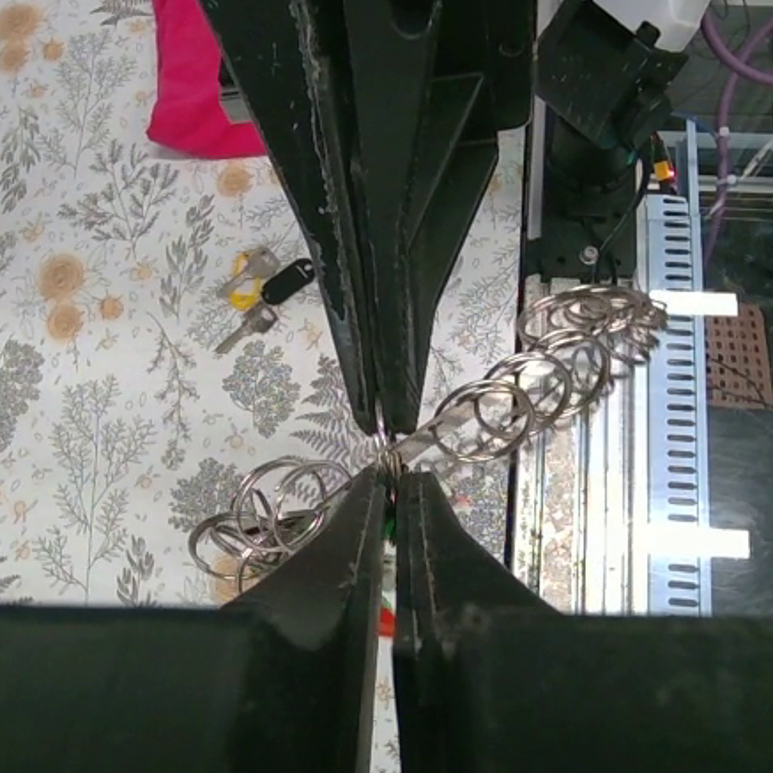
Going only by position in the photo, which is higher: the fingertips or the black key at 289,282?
the black key at 289,282

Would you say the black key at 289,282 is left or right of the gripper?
left

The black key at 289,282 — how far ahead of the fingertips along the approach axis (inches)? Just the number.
12.9

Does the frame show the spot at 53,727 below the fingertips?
yes

